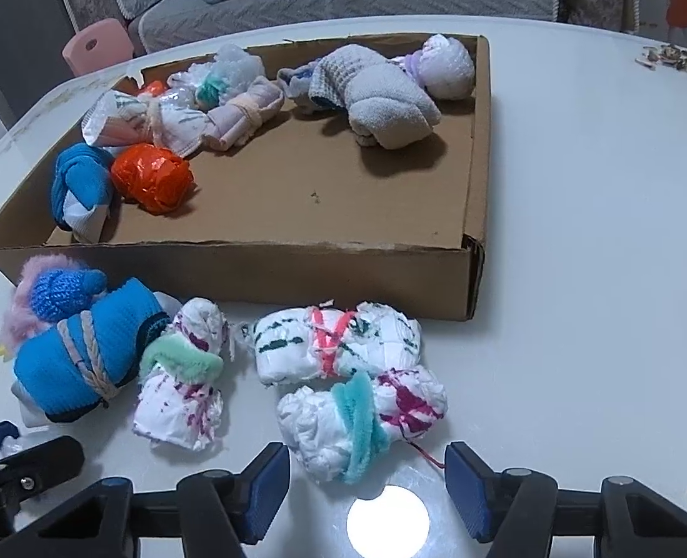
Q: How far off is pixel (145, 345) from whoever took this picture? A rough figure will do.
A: 19 cm
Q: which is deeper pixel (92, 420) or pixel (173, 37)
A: pixel (173, 37)
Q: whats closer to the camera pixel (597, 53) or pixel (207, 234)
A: pixel (207, 234)
